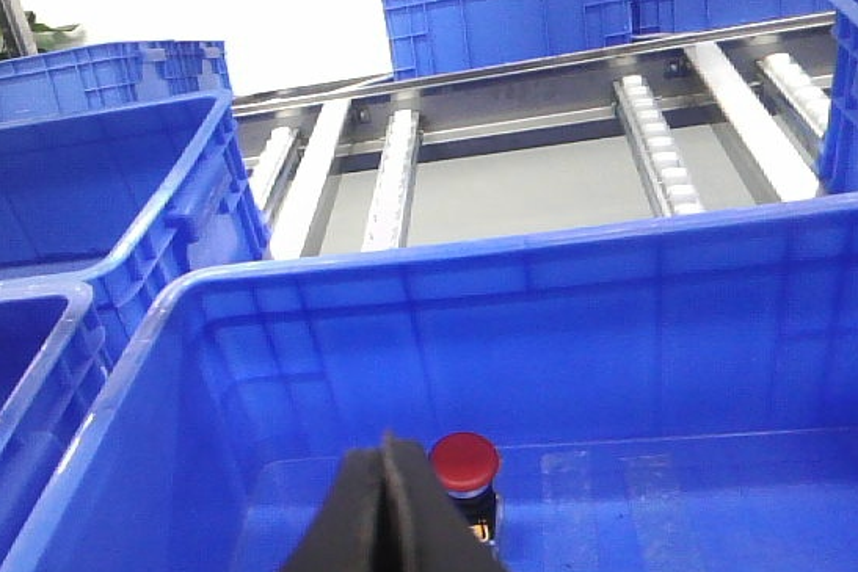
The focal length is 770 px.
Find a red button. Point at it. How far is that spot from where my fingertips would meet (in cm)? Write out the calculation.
Where the fingertips would meet: at (388, 504), depth ≈ 11.7 cm
Red button: at (465, 458), depth ≈ 42.3 cm
Ahead = object depth - fingertip depth = 42.3 - 11.7 = 30.6 cm
Right of the fingertips ≈ 5.0 cm
Down from the fingertips ≈ 5.9 cm
Distance = sqrt(ahead^2 + right^2 + down^2) = sqrt(30.6^2 + 5.0^2 + 5.9^2) = 31.6 cm
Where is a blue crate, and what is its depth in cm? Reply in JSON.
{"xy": [563, 5], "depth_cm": 136.5}
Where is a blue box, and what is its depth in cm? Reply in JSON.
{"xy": [99, 76], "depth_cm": 152.9}
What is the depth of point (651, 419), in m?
0.489
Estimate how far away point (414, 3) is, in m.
1.399
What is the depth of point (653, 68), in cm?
102.5
